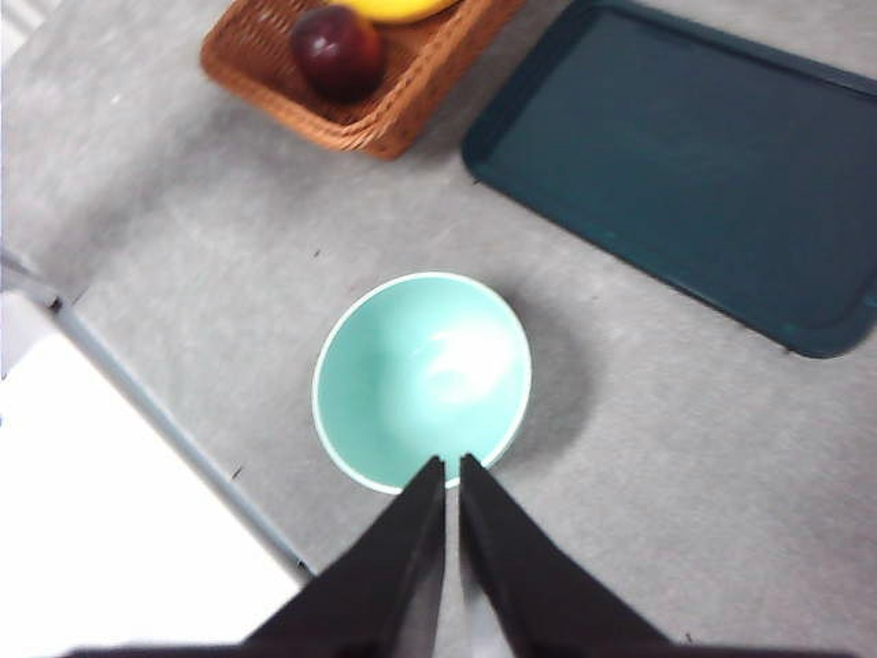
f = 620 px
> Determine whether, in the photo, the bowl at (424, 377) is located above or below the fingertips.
Above.
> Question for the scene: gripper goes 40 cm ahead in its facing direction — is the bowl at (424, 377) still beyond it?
No.
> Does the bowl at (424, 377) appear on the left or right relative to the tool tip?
Left.
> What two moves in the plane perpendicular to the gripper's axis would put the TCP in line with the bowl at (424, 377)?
Left by 1.6 cm / down by 9.4 cm.
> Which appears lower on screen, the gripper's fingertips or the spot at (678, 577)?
The spot at (678, 577).
